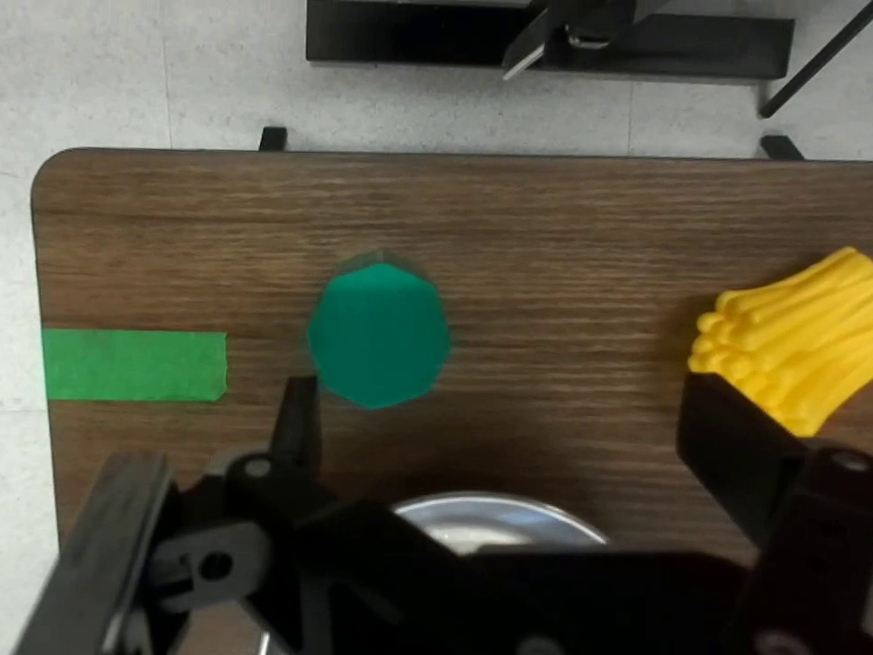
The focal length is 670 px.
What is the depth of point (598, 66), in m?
0.787
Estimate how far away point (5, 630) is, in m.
1.047
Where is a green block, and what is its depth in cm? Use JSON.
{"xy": [380, 336], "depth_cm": 17.2}
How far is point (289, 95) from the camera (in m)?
0.856
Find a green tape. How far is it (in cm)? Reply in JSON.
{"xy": [134, 364], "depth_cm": 22.4}
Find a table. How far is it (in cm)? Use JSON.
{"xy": [547, 208], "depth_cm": 21.4}
